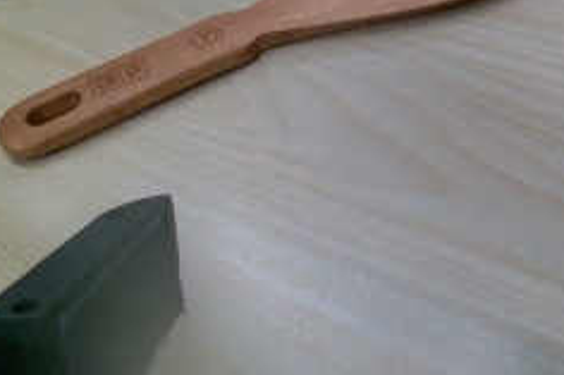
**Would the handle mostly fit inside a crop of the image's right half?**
No

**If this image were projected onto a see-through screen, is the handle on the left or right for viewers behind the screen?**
Right

